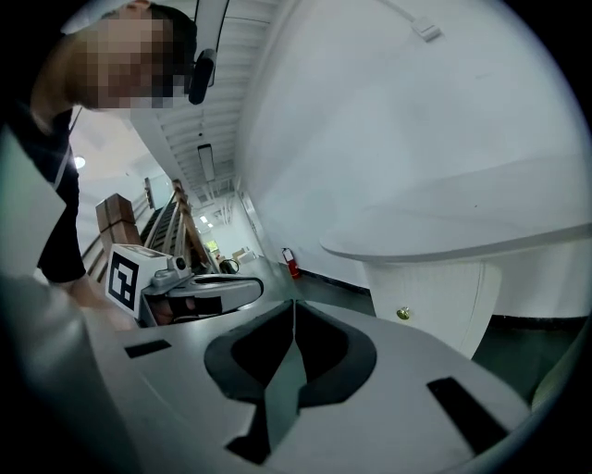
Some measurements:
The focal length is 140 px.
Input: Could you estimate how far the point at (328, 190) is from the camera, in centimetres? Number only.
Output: 99
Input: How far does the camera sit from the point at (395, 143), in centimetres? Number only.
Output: 49
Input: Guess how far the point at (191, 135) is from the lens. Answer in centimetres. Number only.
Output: 172
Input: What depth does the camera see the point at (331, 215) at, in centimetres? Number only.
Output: 108
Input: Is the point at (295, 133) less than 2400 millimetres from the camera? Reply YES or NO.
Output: YES
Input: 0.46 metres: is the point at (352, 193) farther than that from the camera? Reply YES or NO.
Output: YES
